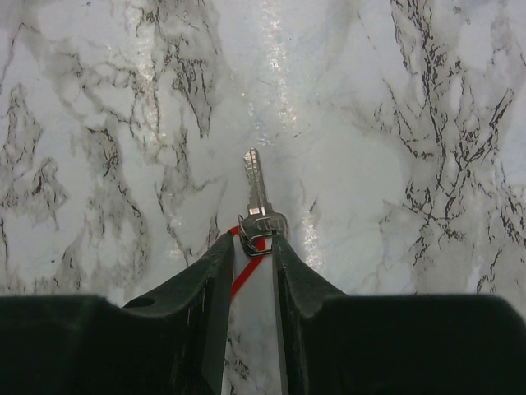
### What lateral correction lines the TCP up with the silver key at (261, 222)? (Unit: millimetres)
About 4 millimeters right.

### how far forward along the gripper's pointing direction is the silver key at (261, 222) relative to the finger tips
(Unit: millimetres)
Something like 13 millimeters.

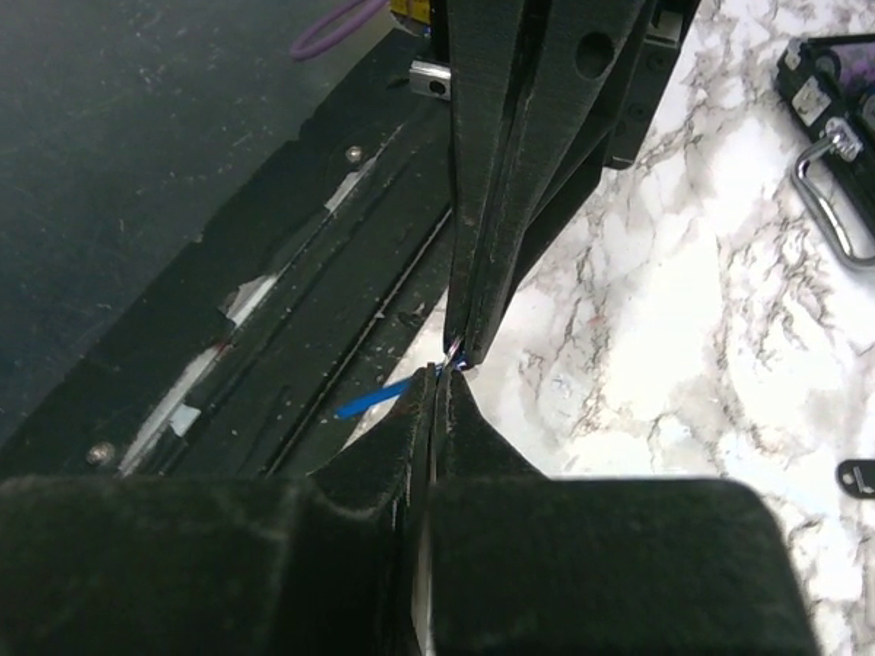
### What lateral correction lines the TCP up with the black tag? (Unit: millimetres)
About 237 millimeters right.

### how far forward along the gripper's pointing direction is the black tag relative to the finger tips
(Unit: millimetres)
Something like 50 millimeters.

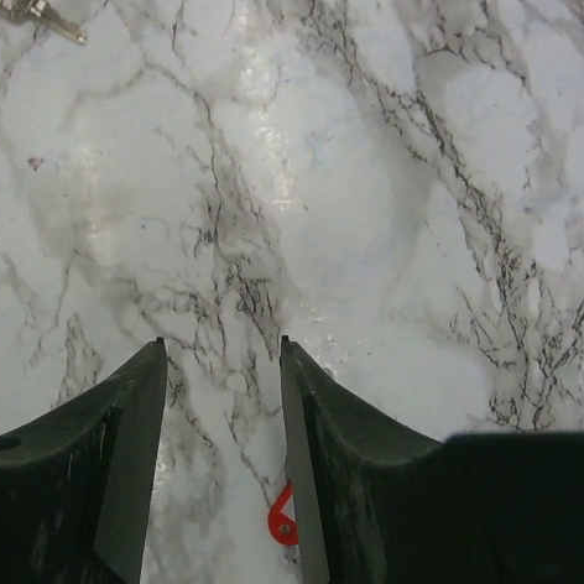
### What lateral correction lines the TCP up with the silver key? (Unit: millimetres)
About 106 millimeters left.

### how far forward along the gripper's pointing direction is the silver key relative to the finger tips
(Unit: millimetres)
Something like 190 millimeters.

